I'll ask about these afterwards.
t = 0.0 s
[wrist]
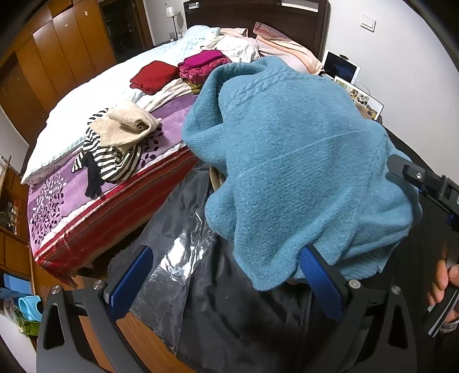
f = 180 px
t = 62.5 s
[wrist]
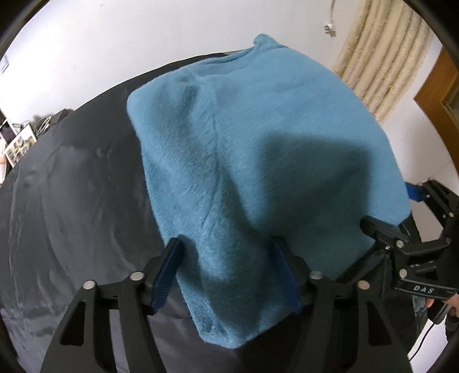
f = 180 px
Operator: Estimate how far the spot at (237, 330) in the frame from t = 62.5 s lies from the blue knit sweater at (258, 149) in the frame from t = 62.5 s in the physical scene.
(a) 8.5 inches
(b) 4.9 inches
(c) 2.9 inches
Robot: b
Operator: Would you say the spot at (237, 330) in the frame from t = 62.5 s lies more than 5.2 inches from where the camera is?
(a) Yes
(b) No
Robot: b
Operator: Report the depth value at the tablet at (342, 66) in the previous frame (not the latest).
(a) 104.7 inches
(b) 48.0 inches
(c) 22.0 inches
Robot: c
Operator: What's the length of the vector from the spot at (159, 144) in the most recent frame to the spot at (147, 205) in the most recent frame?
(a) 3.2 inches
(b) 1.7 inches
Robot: a
